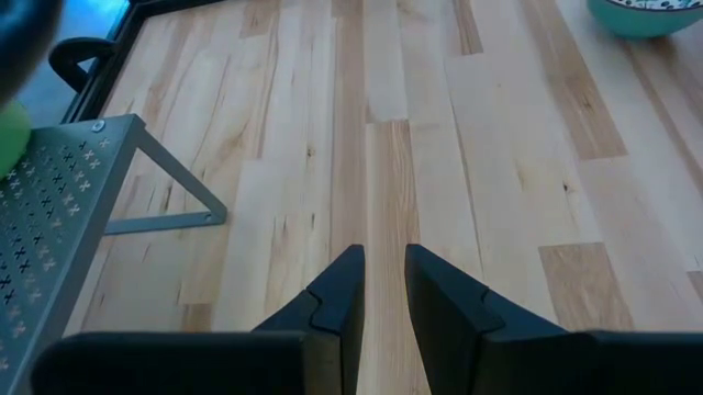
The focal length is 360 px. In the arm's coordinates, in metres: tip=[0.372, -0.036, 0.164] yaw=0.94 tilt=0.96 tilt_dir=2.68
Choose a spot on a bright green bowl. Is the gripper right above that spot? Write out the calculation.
Bright green bowl: at (18, 138)
Where the gripper would land: (429, 359)
Gap right in the image ≈ -0.239 m
Gap up in the image ≈ 0.118 m
Image right, in the arm's axes = (cos(yaw), sin(yaw)) = (cos(0.94), sin(0.94)) = (0.590, 0.808)
Image up, in the arm's axes = (-sin(yaw), cos(yaw)) = (-0.808, 0.590)
Move = gap right × image right + gap up × image up = -0.239 × (0.590, 0.808) + 0.118 × (-0.808, 0.590) = (-0.236, -0.123) m
Goal = tip + move = (0.372, -0.036) + (-0.236, -0.123) = (0.136, -0.159) m
Length of the move = √((-0.236)² + (-0.123)²) = 0.266 m
Lined up (within 0.02 m)? 0.266 ≥ 0.02, so no
